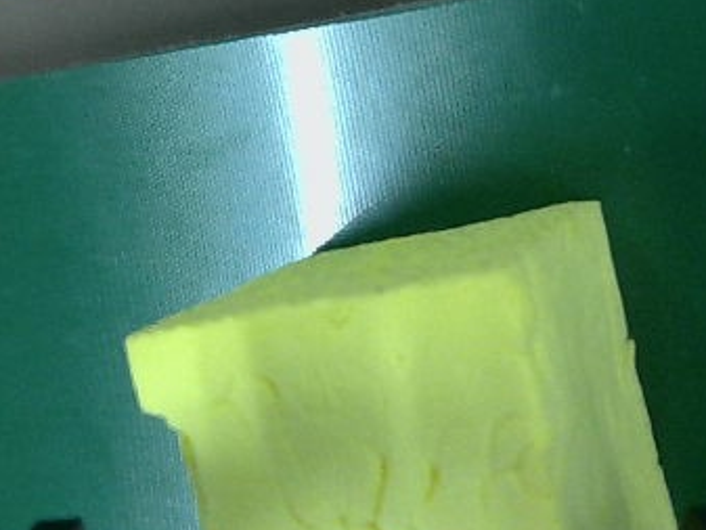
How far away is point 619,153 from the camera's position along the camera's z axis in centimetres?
16.6

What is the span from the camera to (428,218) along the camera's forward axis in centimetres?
18.2

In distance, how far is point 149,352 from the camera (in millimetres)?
136

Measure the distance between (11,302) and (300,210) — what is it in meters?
0.08

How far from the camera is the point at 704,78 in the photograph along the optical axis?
0.16m

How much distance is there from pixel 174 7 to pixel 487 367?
7.37 inches

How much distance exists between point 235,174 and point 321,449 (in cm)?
8.3

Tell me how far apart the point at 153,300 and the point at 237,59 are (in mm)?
57

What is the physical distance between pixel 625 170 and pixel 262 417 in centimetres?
7.7

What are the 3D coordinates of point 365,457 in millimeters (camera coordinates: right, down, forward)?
(1, 24, 125)

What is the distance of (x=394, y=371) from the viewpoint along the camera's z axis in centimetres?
12.2

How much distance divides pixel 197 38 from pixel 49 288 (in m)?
0.09

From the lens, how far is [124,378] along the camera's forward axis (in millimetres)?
218

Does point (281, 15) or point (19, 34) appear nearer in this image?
point (281, 15)

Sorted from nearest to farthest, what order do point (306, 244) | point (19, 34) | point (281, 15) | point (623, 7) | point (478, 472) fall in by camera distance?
1. point (478, 472)
2. point (623, 7)
3. point (306, 244)
4. point (281, 15)
5. point (19, 34)

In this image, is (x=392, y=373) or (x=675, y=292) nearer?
(x=392, y=373)

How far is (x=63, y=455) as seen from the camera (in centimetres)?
22.9

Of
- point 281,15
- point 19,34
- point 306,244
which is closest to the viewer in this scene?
point 306,244

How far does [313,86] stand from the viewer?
18.6 cm

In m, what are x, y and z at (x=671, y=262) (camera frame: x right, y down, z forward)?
(0.054, -0.001, 0.167)

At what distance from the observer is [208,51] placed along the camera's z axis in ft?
0.63

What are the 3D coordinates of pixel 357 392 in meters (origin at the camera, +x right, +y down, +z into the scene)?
(0.000, 0.016, 0.125)

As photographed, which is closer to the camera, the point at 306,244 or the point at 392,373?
the point at 392,373
